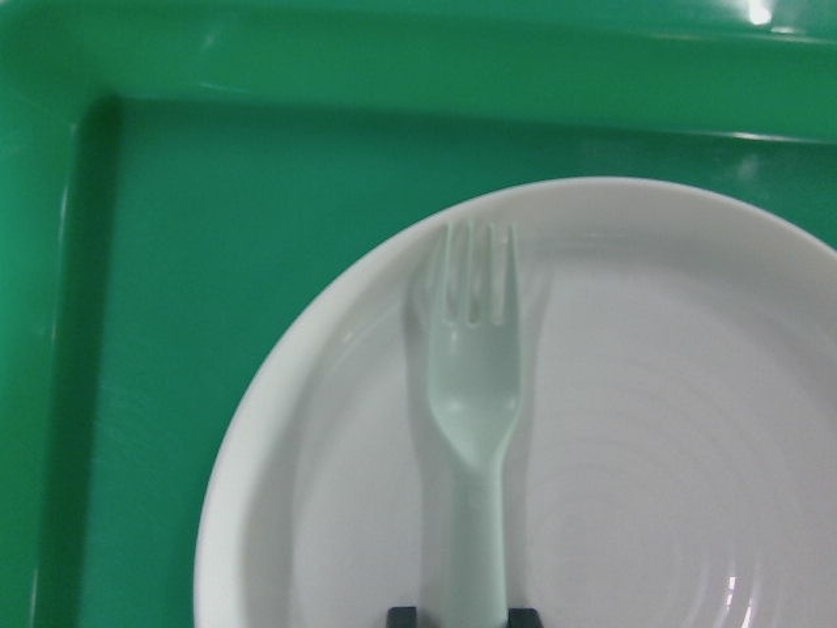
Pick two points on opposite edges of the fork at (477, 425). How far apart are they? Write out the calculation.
True span ≈ 2.0 cm
Endpoints: (434, 425), (514, 425)
Span in pixels = 514 − 434 = 80 px
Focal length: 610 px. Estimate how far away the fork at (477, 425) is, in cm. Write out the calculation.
Depth = focal length × true span / span in pixels = 610 × 2.0 / 80 = 15.2 cm
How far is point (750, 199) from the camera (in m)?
0.164
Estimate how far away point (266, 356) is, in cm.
16.2
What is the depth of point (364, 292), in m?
0.149
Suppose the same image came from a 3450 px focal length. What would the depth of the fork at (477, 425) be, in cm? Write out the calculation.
Depth = focal length × true span / span in pixels = 3450 × 2.0 / 80 = 86.2 cm
